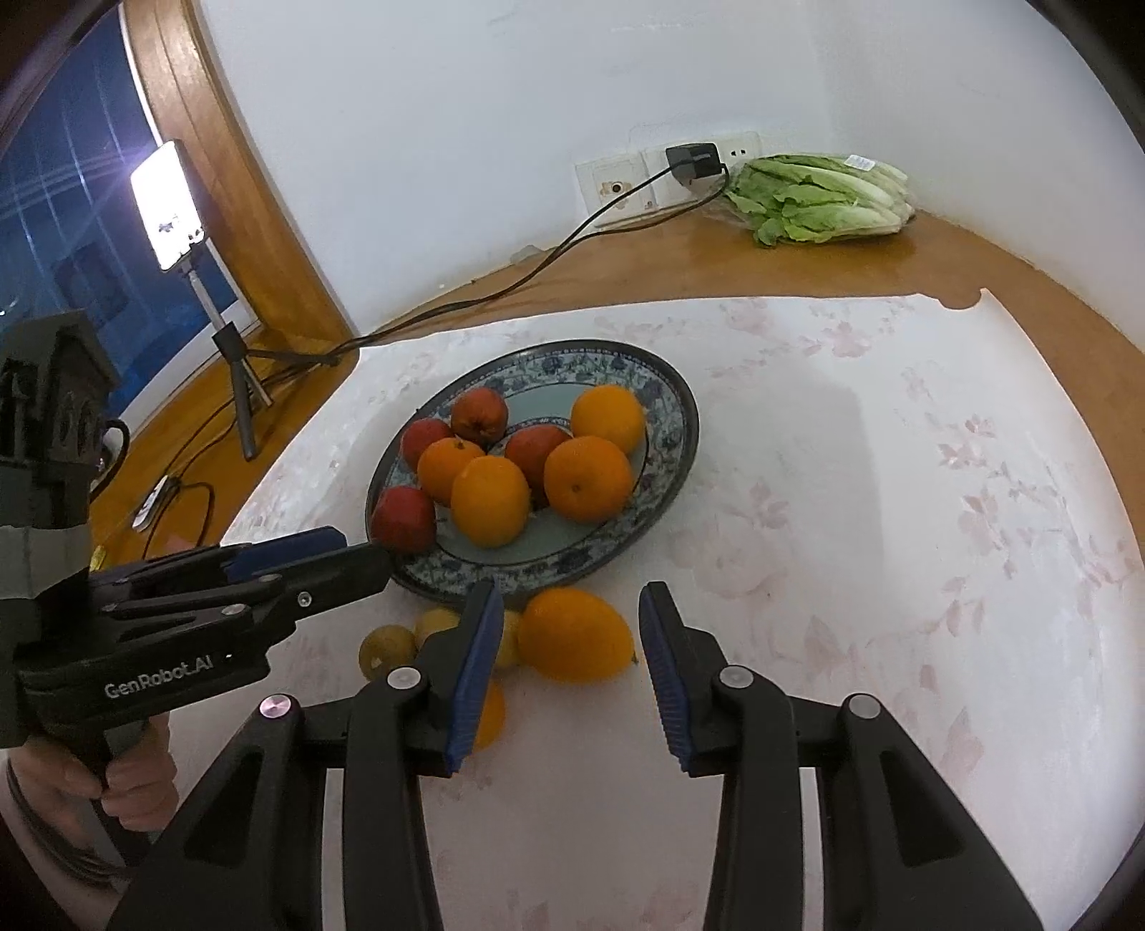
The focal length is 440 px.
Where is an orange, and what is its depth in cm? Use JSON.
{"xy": [590, 480], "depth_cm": 16.6}
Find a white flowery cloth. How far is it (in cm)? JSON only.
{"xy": [896, 515], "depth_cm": 14.5}
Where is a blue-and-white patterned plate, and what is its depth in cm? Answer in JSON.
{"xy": [542, 379], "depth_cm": 26.7}
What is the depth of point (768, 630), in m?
0.138
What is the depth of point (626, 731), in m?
0.131
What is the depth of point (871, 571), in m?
0.136
